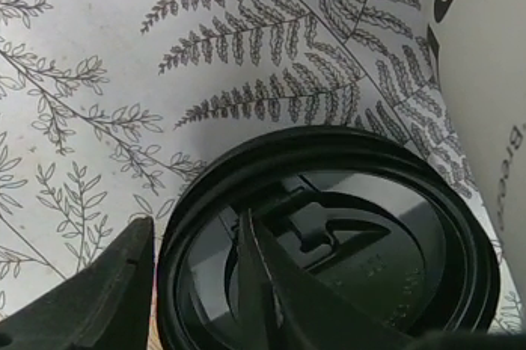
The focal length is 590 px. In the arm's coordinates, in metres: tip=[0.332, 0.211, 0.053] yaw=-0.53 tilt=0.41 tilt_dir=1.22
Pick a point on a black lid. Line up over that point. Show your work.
Black lid: at (362, 214)
Spot straight below the gripper: (198, 210)
Offset right in the picture ≈ 0.044 m
Offset up in the picture ≈ -0.004 m
Picture right, in the arm's axes = (cos(yaw), sin(yaw)) = (cos(-0.53), sin(-0.53)) = (0.863, -0.506)
Picture up, in the arm's axes = (-sin(yaw), cos(yaw)) = (0.506, 0.863)
Move = offset right × picture right + offset up × picture up = 0.044 × (0.863, -0.506) + (-0.004) × (0.506, 0.863) = (0.036, -0.026) m
Target = tip + move = (0.332, 0.211) + (0.036, -0.026) = (0.368, 0.185) m
Distance to move = √(0.036² + (-0.026)²) = 0.044 m
Already lined up (within 0.02 m)? 0.044 ≥ 0.02, so no
